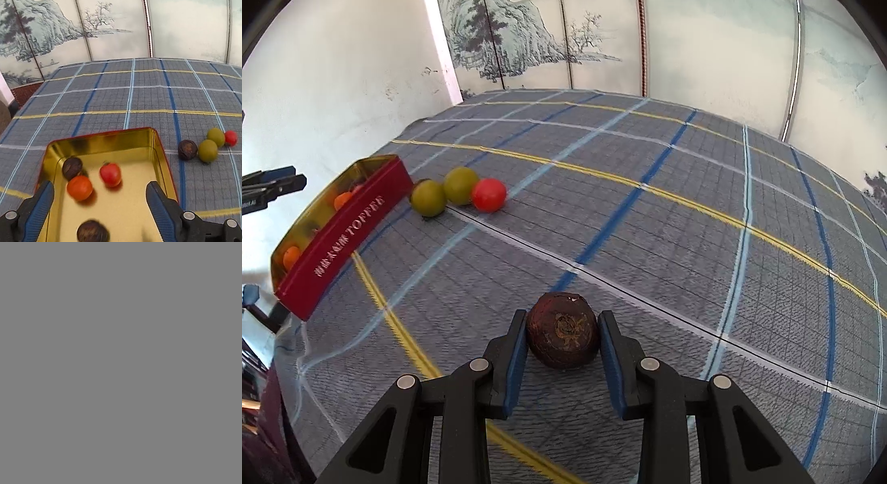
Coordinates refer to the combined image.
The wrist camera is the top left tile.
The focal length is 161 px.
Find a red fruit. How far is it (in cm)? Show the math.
Pixel: (110, 174)
Edge pixels: (106, 164), (117, 186)
Span in the image = sqrt((117 - 106)**2 + (186 - 164)**2) = 25 px
True span ~ 3.7 cm
Depth = focal length * true span / span in the image = 161 * 3.7 / 25 = 23.8 cm
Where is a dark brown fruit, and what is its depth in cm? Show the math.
Pixel: (72, 168)
Edge pixels: (62, 175), (80, 159)
Span in the image = sqrt((80 - 62)**2 + (175 - 159)**2) = 24 px
True span ~ 3.9 cm
Depth = focal length * true span / span in the image = 161 * 3.9 / 24 = 26.2 cm
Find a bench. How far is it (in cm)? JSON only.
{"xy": [124, 94], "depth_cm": 40.0}
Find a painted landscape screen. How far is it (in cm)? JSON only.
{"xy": [72, 15], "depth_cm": 87.5}
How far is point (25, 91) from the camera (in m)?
1.50
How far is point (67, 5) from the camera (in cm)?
81.9
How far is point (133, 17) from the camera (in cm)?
70.3
